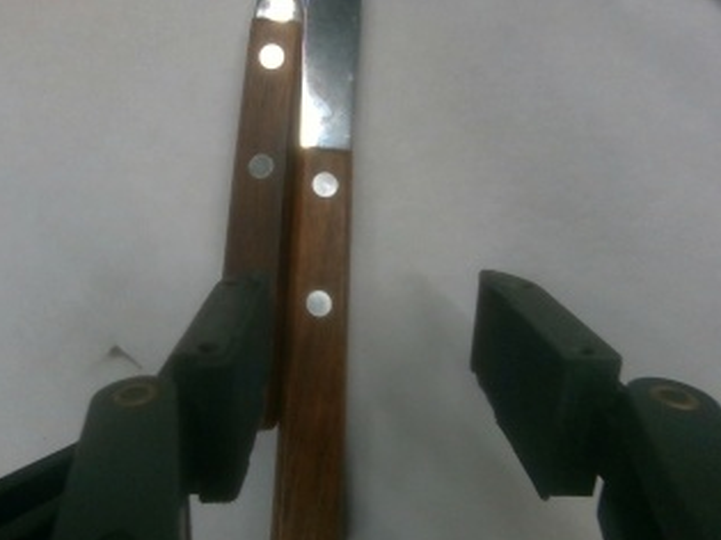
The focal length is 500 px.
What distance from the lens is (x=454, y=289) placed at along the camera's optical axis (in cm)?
12.7

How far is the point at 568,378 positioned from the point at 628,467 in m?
0.01

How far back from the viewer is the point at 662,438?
2.35 inches

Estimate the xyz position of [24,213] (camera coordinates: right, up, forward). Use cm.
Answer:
(-8.8, 1.5, 12.3)

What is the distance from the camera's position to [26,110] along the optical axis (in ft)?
0.41

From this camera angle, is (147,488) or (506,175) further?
(506,175)

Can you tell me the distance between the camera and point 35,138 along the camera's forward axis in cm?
12.5

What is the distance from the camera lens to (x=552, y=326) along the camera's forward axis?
0.08 metres

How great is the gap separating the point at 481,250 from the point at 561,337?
5.5cm

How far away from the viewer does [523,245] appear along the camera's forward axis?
0.13m

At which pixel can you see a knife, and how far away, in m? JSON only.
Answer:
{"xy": [321, 282], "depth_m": 0.115}

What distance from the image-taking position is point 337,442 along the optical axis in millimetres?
106

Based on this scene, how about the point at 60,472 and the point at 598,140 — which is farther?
the point at 598,140

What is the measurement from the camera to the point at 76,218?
0.407 feet

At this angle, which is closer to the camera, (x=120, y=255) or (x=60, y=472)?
(x=60, y=472)

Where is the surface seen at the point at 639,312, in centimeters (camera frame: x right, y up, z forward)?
(6.9, -1.1, 12.8)

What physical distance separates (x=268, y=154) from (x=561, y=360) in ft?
0.26
